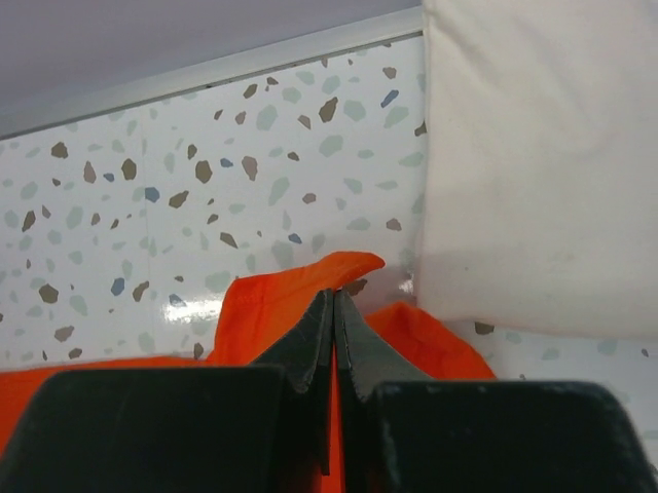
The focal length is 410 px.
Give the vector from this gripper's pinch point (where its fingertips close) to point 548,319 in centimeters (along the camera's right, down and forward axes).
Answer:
(11.3, 1.7, 6.2)

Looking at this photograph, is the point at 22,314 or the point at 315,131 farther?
the point at 22,314

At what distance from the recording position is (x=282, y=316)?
0.254m

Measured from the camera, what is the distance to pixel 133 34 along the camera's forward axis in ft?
0.972

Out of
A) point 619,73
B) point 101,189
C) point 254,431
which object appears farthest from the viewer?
point 101,189

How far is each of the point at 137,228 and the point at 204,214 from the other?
62 millimetres

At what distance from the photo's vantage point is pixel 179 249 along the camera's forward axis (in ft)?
1.059

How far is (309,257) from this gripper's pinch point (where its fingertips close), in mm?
151

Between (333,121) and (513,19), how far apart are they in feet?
0.435

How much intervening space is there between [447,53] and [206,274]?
0.233 meters

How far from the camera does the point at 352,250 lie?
0.292 m

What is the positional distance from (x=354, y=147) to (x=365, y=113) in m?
0.027

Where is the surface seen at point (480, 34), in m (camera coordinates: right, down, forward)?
(0.088, -0.134, 0.245)

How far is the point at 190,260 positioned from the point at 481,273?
219mm

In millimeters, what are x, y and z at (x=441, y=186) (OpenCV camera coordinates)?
(62, -40, 242)

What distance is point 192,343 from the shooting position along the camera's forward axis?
313mm

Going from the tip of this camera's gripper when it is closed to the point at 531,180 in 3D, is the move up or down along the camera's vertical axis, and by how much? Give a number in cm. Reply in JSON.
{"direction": "up", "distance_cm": 5.8}

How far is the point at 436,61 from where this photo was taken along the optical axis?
258 mm

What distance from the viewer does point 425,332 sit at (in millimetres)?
251

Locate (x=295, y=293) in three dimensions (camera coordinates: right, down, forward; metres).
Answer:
(-0.025, 0.025, 0.247)

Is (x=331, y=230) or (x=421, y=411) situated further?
(x=331, y=230)

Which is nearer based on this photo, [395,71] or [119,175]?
[395,71]

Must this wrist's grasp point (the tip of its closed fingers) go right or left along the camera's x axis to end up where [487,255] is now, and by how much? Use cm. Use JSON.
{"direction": "right", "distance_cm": 8.5}

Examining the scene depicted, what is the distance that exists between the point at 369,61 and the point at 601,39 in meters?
0.148

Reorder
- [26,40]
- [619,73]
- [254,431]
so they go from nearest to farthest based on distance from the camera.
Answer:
[254,431], [619,73], [26,40]

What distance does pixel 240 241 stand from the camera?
312 mm

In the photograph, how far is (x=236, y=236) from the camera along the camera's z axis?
31.3cm
